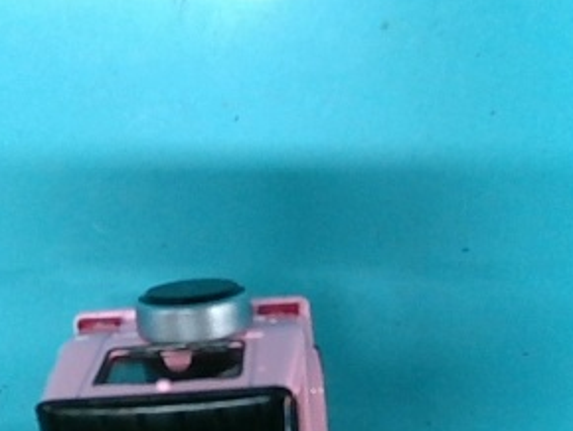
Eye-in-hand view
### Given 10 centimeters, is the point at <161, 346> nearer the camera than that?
no

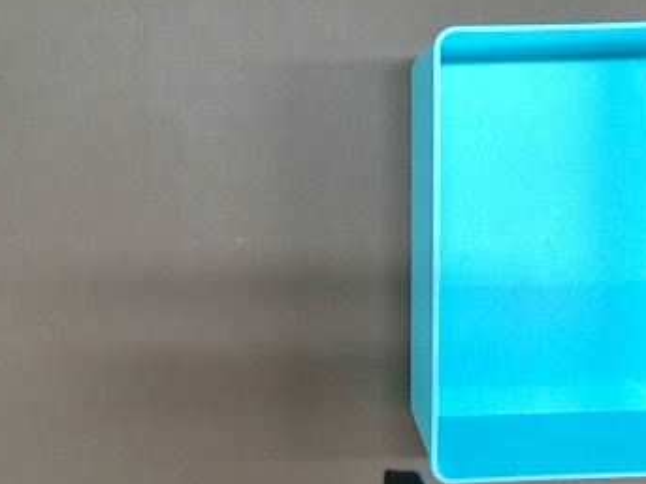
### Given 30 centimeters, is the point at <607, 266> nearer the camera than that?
no

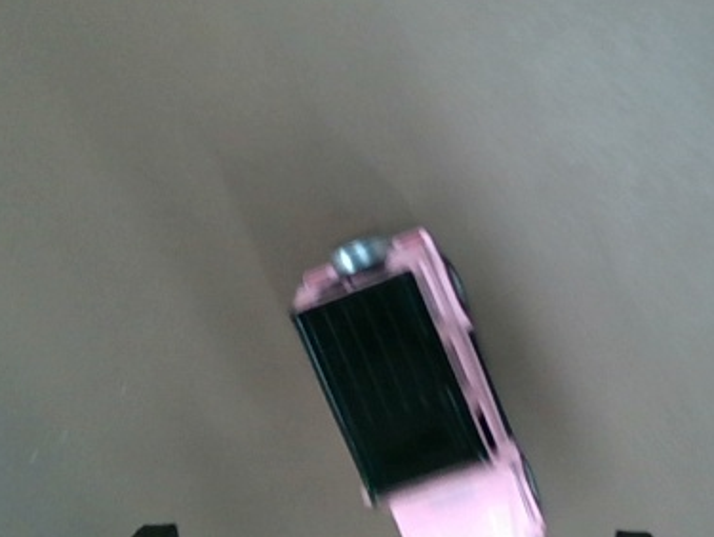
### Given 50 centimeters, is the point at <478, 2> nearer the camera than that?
yes

